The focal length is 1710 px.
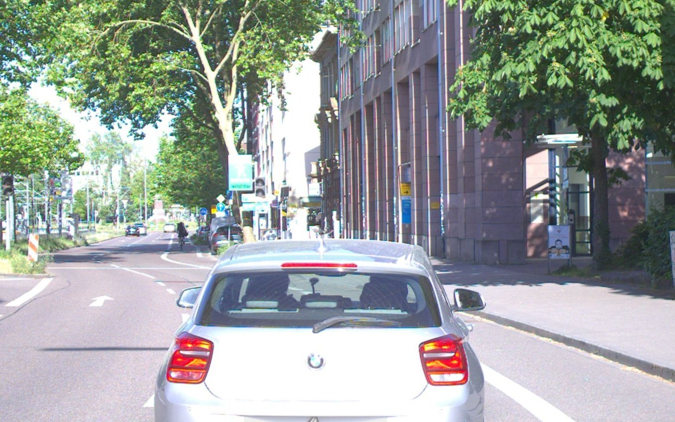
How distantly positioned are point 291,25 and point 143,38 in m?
7.30

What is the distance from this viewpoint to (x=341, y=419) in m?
8.69

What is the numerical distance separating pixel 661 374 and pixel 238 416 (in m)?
9.94

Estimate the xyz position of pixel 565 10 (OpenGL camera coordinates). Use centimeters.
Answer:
(400, 350, -2993)

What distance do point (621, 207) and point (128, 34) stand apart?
32629mm

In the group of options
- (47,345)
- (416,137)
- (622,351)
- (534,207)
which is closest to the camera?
(622,351)

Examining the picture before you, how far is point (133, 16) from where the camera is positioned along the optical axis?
7760 centimetres

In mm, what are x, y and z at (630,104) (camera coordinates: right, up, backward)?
(5245, 1900, -30548)

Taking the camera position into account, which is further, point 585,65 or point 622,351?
point 585,65

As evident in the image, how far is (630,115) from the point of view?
31289 millimetres

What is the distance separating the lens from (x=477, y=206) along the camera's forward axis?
5590 cm

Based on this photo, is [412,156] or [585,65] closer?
[585,65]

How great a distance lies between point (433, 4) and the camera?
226 feet

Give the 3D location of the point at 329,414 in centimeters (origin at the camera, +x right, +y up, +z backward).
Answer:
(-4, -103, -871)

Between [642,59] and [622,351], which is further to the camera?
[642,59]

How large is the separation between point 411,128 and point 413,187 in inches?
101

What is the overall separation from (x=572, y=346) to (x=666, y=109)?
11433 millimetres

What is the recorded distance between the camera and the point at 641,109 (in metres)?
31.1

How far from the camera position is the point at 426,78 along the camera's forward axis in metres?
68.8

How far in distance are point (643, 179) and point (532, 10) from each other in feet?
75.6

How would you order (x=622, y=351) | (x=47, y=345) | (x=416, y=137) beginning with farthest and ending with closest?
(x=416, y=137) > (x=47, y=345) > (x=622, y=351)

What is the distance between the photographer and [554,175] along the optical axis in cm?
5931

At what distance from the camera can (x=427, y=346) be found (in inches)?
330
